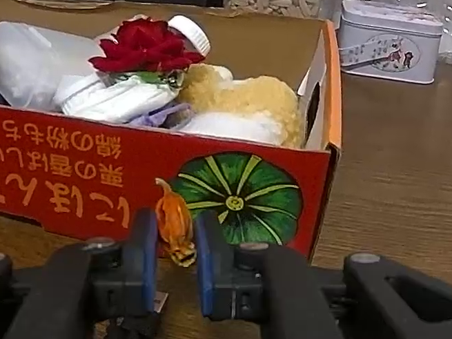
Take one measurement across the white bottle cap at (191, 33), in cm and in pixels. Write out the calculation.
True size: about 2.9 cm
Edges: (173, 16), (209, 49)
Size in pixels = sqrt((209 - 173)^2 + (49 - 16)^2) = 49 px
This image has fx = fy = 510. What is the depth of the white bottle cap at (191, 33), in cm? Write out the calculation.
Depth = focal length * true size / size in pixels = 510 * 2.9 / 49 = 30.2 cm
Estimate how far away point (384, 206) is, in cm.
28.5
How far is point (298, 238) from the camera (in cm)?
21.3
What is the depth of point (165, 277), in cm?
22.6
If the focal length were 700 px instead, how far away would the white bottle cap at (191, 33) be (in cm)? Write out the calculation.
Depth = focal length * true size / size in pixels = 700 * 2.9 / 49 = 41.4 cm
